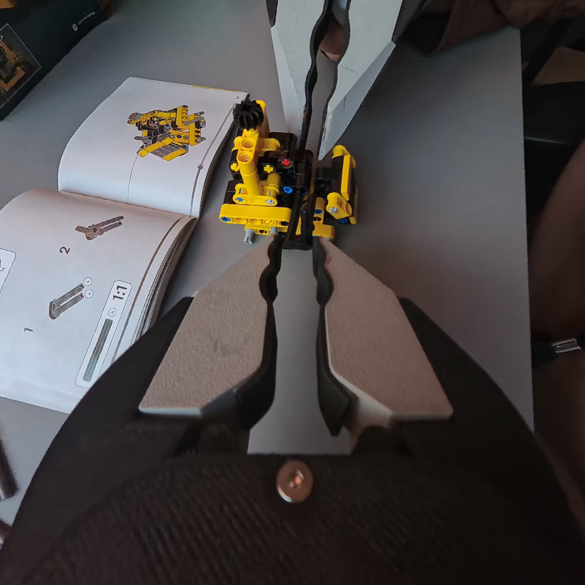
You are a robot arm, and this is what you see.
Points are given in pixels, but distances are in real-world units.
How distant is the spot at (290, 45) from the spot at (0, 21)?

22.2 cm

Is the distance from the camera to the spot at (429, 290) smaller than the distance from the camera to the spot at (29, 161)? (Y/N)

Y

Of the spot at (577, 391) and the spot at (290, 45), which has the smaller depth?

The spot at (290, 45)

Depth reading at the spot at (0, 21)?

20.4 cm

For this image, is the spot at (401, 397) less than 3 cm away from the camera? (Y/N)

N

